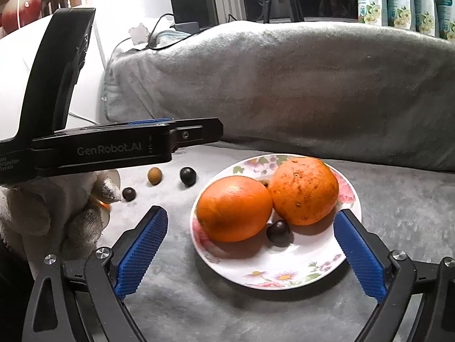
- the small dark fruit at x=278, y=232 depth estimate: 20 cm
